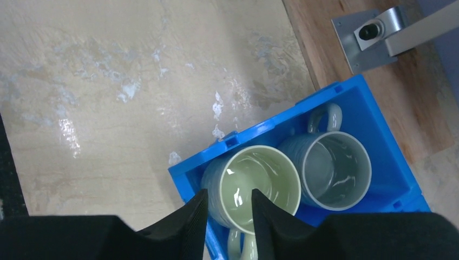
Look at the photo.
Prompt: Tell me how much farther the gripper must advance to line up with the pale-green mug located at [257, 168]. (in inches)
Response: Roughly 4.4 in.

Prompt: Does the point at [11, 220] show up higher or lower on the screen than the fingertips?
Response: The point at [11, 220] is lower in the picture.

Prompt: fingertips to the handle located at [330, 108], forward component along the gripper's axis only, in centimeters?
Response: Close to 14.6 cm.

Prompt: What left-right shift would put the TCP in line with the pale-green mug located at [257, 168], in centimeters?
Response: Should be 3.4 cm to the right.

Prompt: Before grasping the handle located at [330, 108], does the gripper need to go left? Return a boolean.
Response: false

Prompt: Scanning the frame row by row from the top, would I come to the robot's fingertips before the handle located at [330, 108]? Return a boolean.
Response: False.

